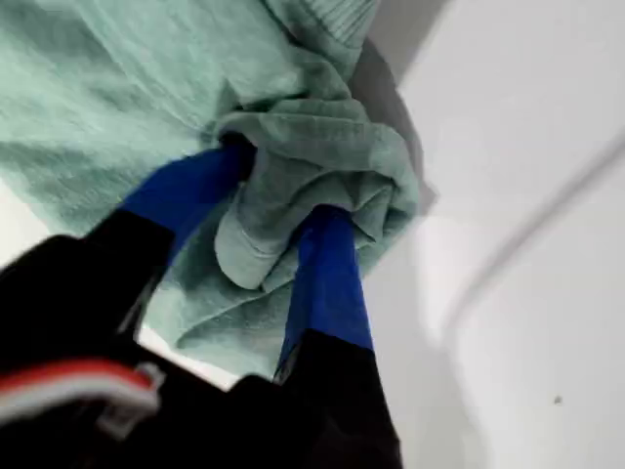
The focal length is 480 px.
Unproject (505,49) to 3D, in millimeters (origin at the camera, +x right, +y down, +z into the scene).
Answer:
(59, -56, 147)

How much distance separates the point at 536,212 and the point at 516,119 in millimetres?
34

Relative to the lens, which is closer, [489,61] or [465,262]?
[489,61]

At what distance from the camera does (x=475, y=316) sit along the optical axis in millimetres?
194

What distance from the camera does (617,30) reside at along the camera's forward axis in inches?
5.36

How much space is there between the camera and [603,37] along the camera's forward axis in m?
0.138

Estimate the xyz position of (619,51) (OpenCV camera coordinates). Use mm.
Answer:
(89, -53, 138)

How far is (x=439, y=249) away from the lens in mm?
184

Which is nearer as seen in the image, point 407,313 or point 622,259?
point 622,259

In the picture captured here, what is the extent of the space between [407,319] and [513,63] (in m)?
0.107

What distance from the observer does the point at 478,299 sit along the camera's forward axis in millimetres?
190

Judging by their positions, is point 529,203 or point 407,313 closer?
point 529,203

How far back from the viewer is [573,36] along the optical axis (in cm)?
14.0

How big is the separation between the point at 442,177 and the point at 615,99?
0.055m

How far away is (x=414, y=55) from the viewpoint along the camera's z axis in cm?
15.6

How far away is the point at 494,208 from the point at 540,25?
5.9 cm

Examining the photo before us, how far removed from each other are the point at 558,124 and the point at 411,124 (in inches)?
1.78

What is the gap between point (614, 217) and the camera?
0.159 m

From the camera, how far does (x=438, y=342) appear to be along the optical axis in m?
0.205

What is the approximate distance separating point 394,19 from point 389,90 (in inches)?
0.86

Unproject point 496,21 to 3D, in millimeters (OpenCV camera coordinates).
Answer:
(56, -64, 144)
